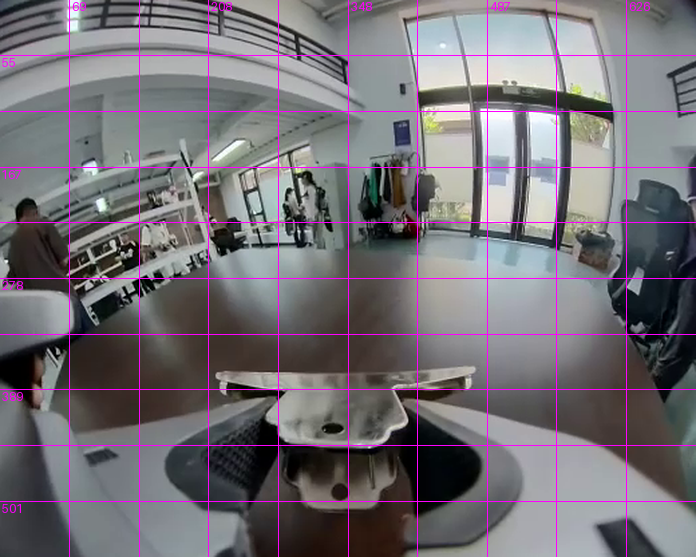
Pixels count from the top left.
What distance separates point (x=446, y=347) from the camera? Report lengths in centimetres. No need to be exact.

Its depth is about 21 cm.

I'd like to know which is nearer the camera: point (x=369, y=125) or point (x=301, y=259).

Point (x=301, y=259) is nearer the lens.

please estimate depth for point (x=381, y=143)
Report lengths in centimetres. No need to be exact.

332 cm.

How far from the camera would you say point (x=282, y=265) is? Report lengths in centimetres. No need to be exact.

It's about 53 cm away.

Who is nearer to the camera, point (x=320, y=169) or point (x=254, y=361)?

I'd say point (x=254, y=361).

